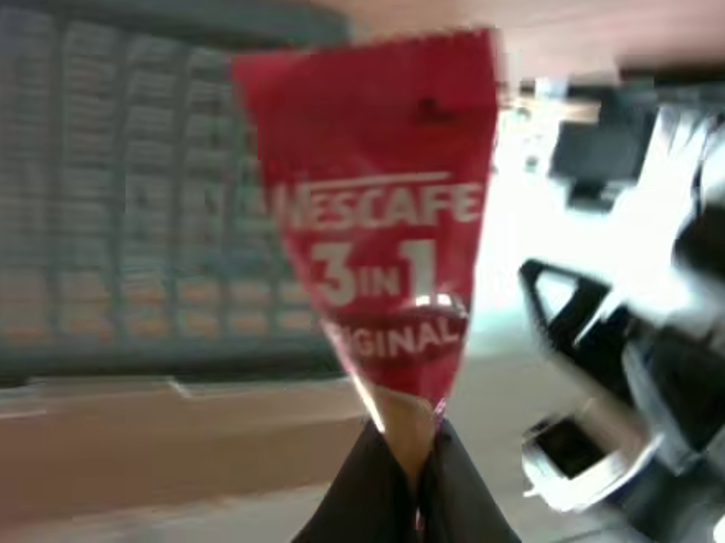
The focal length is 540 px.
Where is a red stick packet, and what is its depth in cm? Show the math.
Pixel: (374, 114)
Edges: (362, 46), (399, 391)
Size in the image = sqrt((399 - 362)**2 + (391 - 46)**2) = 347 px
Real size ~ 4.6 cm
Distance from the camera = focal length * real size / size in the image = 540 * 4.6 / 347 = 7.2 cm
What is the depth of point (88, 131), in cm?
33.9
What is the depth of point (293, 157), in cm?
7.2
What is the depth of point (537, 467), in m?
0.331
